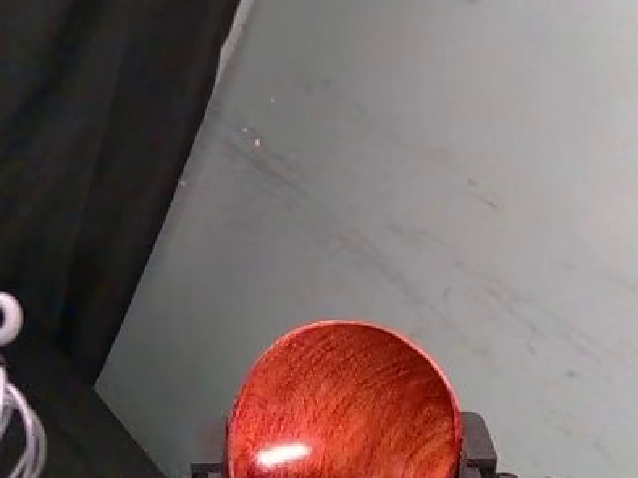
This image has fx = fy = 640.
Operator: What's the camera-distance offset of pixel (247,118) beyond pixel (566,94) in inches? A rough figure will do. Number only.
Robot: 8
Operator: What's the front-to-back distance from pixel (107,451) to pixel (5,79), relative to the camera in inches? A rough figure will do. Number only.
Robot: 8
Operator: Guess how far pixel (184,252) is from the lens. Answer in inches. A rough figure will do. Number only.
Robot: 36
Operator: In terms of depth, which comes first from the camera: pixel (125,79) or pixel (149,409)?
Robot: pixel (125,79)
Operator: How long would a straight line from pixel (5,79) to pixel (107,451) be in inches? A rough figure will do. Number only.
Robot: 18
